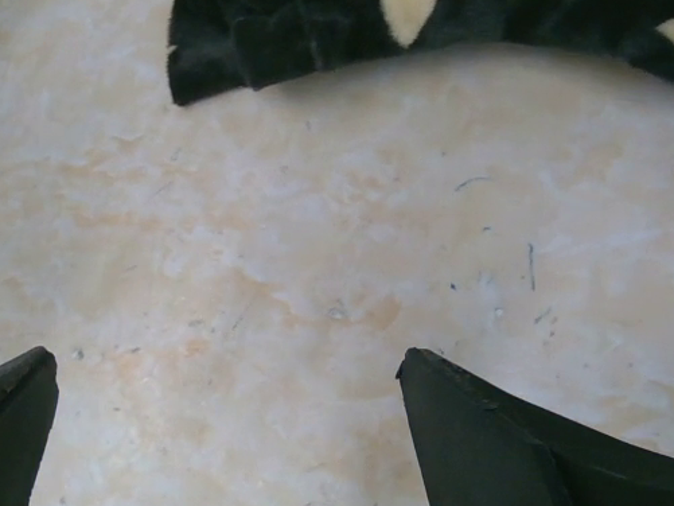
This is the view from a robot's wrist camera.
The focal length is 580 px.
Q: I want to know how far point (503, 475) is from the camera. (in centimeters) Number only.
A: 9.8
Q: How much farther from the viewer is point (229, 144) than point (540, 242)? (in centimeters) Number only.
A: 6.0
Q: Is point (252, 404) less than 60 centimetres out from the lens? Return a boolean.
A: true
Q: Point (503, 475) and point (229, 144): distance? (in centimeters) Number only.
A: 31.0
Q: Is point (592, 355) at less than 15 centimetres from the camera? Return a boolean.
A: false
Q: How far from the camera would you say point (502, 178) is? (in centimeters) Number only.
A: 32.6
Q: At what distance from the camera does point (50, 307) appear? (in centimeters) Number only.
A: 36.8
